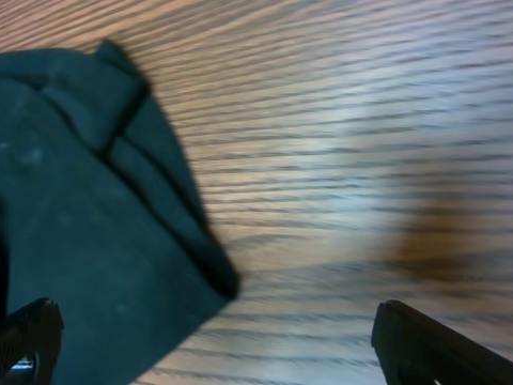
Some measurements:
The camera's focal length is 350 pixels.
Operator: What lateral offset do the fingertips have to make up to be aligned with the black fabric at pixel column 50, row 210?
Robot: left 8.3 centimeters
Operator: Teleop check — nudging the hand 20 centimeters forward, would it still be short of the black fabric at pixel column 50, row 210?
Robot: no
